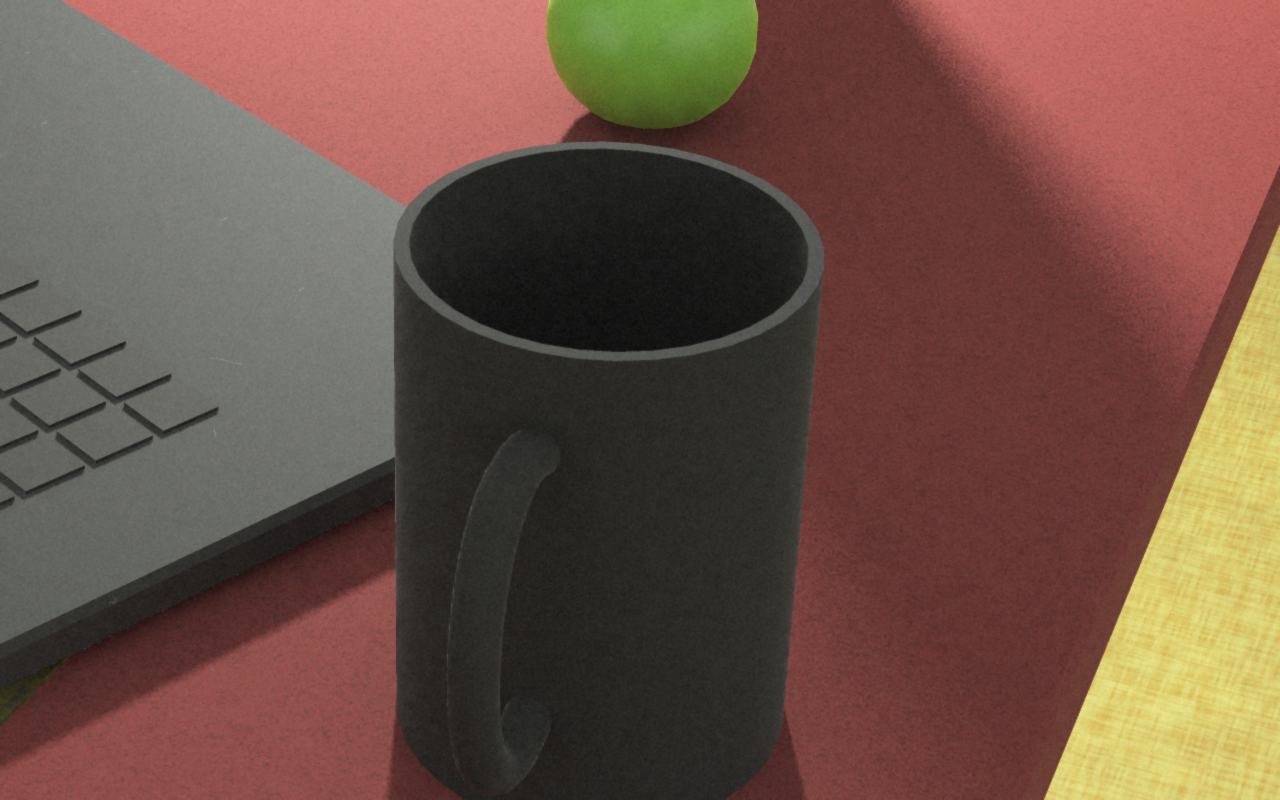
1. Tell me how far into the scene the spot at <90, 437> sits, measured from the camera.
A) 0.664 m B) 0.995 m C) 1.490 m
A)
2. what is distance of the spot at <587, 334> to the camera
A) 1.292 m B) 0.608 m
B)
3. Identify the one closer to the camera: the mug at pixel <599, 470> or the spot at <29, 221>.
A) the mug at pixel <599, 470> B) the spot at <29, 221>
A)
